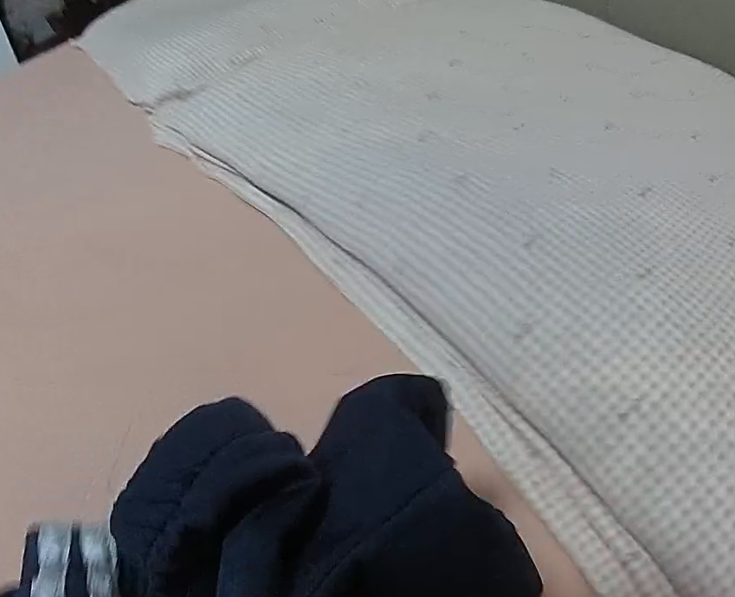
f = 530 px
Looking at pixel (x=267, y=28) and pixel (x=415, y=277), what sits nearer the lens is pixel (x=415, y=277).
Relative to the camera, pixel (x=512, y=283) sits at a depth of 22 cm.
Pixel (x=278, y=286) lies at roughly 28 cm from the camera.
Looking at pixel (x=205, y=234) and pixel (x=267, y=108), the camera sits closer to pixel (x=205, y=234).
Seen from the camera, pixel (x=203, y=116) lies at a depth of 41 cm.
